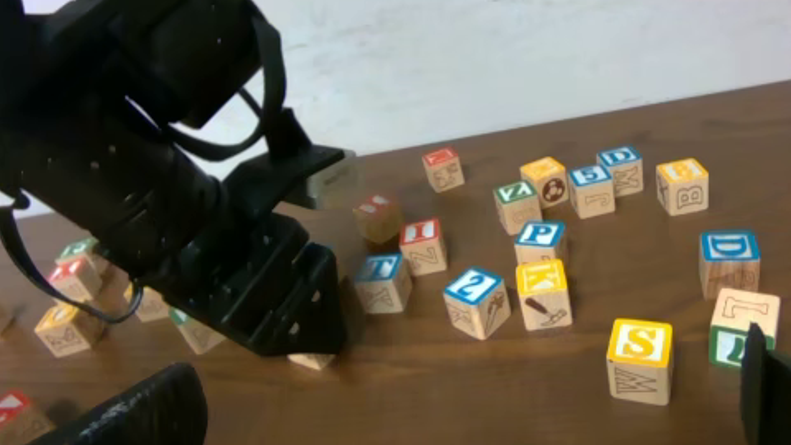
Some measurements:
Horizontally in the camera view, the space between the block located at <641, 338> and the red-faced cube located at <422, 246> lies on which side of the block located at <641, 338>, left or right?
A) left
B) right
A
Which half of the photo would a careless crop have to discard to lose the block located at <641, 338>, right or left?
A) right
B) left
A
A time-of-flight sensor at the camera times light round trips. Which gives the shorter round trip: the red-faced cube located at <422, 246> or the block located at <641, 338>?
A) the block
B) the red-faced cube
A
